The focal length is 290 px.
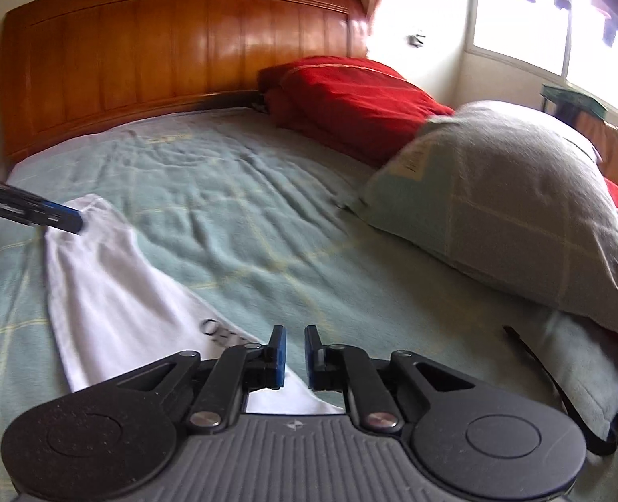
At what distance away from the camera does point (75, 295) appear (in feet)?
0.723

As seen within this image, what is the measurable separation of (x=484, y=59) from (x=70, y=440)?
2528 millimetres

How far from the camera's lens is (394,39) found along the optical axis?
135.9cm

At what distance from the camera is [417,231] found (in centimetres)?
35.5

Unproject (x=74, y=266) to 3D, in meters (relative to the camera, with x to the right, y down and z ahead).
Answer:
(-0.250, 0.014, 0.247)

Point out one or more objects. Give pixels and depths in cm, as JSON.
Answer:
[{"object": "wooden headboard", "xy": [144, 60], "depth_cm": 70.2}, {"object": "grey pillow", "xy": [505, 206], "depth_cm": 29.2}, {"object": "bed", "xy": [232, 212], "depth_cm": 37.2}, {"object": "folded red quilt", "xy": [357, 97], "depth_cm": 61.8}, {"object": "white garment", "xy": [117, 294], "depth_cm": 23.5}]

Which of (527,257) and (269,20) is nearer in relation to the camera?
(527,257)

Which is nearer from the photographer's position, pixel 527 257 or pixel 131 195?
pixel 527 257

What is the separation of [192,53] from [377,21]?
1.033m

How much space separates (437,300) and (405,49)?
70.00 inches

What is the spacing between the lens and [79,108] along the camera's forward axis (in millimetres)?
647

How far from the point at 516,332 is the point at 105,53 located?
115.6 cm

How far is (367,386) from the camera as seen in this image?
0.070 m

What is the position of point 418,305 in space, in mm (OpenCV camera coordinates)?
(109, 53, 281)

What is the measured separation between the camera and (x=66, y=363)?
166 millimetres

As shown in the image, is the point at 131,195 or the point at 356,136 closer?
the point at 131,195

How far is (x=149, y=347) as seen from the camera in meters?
0.200

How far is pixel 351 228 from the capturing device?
0.380 m
